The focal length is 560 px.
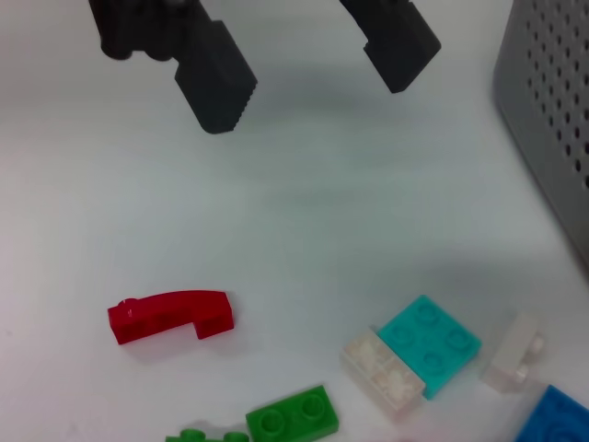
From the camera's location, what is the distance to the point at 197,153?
0.303 metres

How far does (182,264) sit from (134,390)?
0.061 meters

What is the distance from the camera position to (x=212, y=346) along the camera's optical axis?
228mm

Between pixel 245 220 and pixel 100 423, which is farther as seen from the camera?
pixel 245 220

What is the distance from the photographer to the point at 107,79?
0.344 m

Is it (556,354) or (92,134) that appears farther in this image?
(92,134)

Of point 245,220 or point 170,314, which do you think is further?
point 245,220

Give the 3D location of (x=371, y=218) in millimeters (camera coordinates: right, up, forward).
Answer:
(35, 3, 275)

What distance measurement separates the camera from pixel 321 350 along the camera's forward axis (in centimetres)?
22.8

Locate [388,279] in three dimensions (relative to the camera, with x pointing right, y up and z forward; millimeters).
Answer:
(40, -25, 252)

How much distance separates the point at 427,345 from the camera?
221mm

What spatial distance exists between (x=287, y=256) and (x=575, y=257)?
13.3 centimetres

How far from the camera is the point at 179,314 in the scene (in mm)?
226

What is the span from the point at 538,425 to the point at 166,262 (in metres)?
0.165

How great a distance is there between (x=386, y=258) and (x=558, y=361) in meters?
0.081

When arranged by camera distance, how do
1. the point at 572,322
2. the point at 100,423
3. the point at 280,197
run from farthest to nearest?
the point at 280,197 > the point at 572,322 > the point at 100,423

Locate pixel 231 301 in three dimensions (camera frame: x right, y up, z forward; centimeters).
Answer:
(-3.0, -3.4, 24.2)

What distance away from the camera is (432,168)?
0.979 feet

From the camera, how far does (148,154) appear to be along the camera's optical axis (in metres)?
0.302

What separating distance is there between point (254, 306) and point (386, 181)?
0.100 meters

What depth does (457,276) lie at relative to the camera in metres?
0.253

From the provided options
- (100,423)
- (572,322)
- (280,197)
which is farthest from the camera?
(280,197)

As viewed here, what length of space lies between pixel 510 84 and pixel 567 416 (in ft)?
0.568
